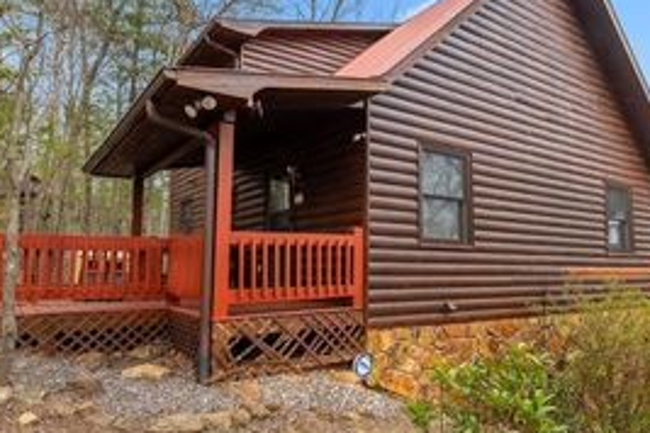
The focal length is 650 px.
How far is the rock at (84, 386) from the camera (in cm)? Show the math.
Opposite edges: (64, 386), (102, 386)
Real span ≈ 34.6 cm
Span in the image = 102 − 64 = 38 px
Depth = focal length × real span / span in the image = 650 × 34.6 / 38 = 591.8 cm
